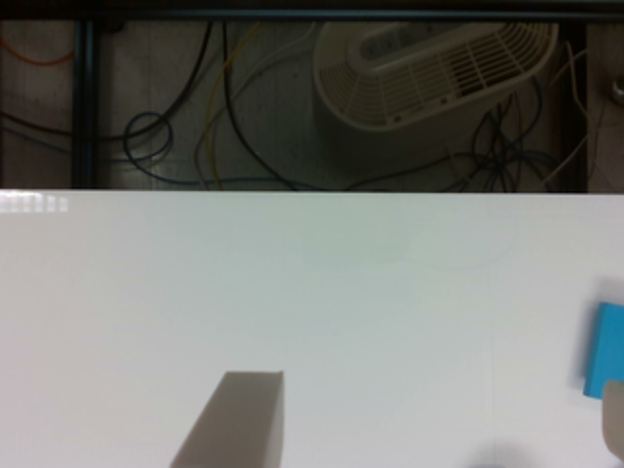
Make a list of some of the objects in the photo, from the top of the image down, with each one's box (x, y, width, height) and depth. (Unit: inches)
1. black cable: [222, 21, 76, 170]; 56.0 in
2. black cable: [0, 21, 213, 121]; 56.5 in
3. black cable: [491, 96, 24, 97]; 55.6 in
4. black cable: [460, 98, 53, 95]; 55.7 in
5. blue cable: [123, 113, 205, 78]; 56.3 in
6. blue cable: [523, 150, 35, 16]; 55.6 in

